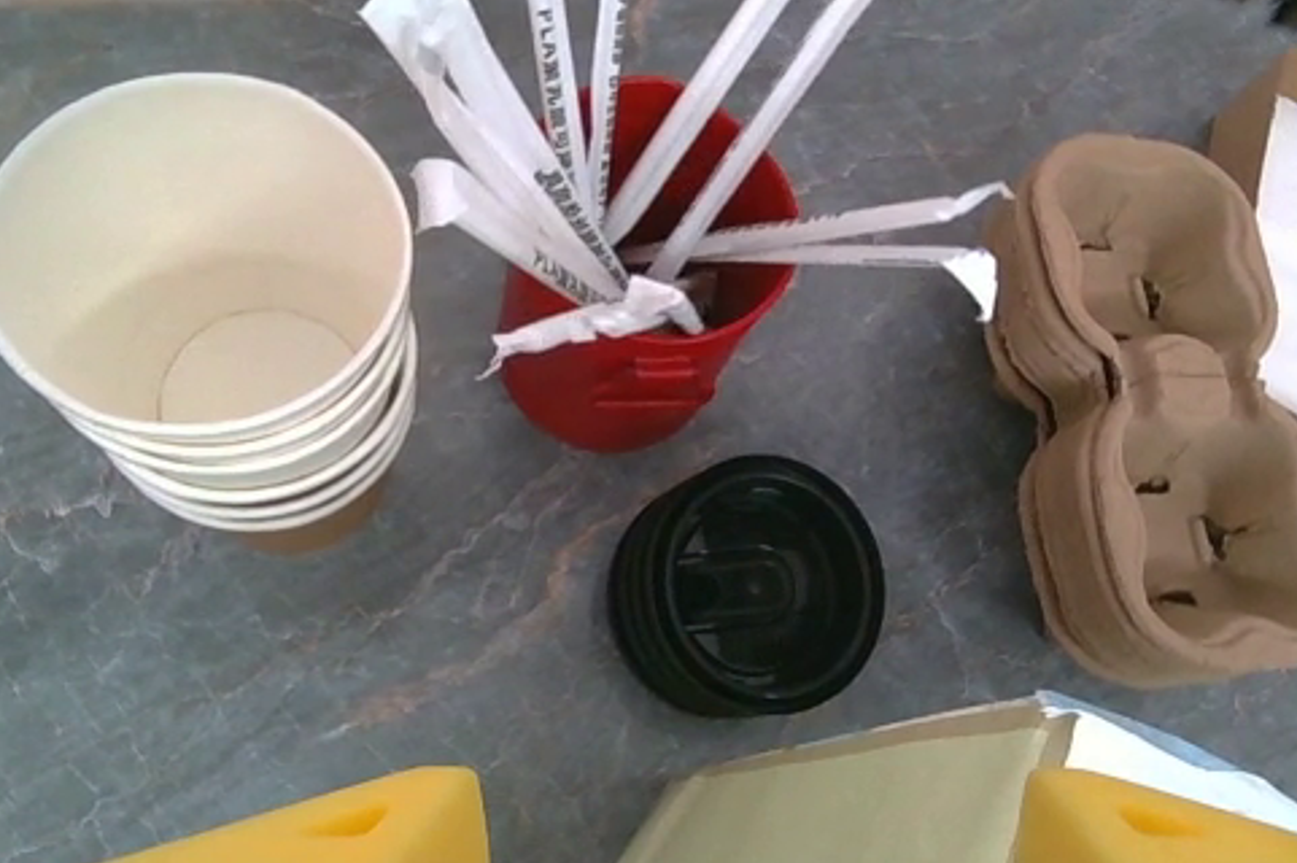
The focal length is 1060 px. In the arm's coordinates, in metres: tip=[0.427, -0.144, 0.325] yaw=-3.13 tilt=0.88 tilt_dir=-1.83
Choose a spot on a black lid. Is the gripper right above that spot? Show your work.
Black lid: at (745, 594)
Going straight down, the gripper lands at: (490, 840)
Gap right in the image: about 0.080 m
Gap up in the image: about 0.082 m
Image right, in the arm's axes = (cos(yaw), sin(yaw)) = (cos(-3.13), sin(-3.13)) = (-1.000, -0.012)
Image up, in the arm's axes = (-sin(yaw), cos(yaw)) = (0.012, -1.000)
Move = gap right * image right + gap up * image up = 0.080 * (-1.000, -0.012) + 0.082 * (0.012, -1.000) = (-0.079, -0.083) m
Target = tip + move = (0.427, -0.144) + (-0.079, -0.083) = (0.348, -0.227) m
Length of the move = sqrt((-0.079)^2 + (-0.083)^2) = 0.115 m
Lined up (within 0.02 m)? 0.115 >= 0.02, so no
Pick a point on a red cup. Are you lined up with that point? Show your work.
Red cup: at (608, 395)
Going straight down, the gripper lands at: (490, 840)
Gap right in the image: about 0.023 m
Gap up in the image: about 0.142 m
Image right, in the arm's axes = (cos(yaw), sin(yaw)) = (cos(-3.13), sin(-3.13)) = (-1.000, -0.012)
Image up, in the arm's axes = (-sin(yaw), cos(yaw)) = (0.012, -1.000)
Move = gap right * image right + gap up * image up = 0.023 * (-1.000, -0.012) + 0.142 * (0.012, -1.000) = (-0.021, -0.142) m
Target = tip + move = (0.427, -0.144) + (-0.021, -0.142) = (0.406, -0.286) m
Length of the move = sqrt((-0.021)^2 + (-0.142)^2) = 0.144 m
Lined up (within 0.02 m)? 0.144 >= 0.02, so no
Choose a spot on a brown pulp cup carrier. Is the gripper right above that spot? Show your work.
Brown pulp cup carrier: at (1190, 554)
Going straight down, the gripper lands at: (490, 840)
Gap right in the image: about 0.261 m
Gap up in the image: about 0.105 m
Image right, in the arm's axes = (cos(yaw), sin(yaw)) = (cos(-3.13), sin(-3.13)) = (-1.000, -0.012)
Image up, in the arm's axes = (-sin(yaw), cos(yaw)) = (0.012, -1.000)
Move = gap right * image right + gap up * image up = 0.261 * (-1.000, -0.012) + 0.105 * (0.012, -1.000) = (-0.260, -0.108) m
Target = tip + move = (0.427, -0.144) + (-0.260, -0.108) = (0.167, -0.252) m
Length of the move = sqrt((-0.260)^2 + (-0.108)^2) = 0.282 m
Lined up (within 0.02 m)? 0.282 >= 0.02, so no
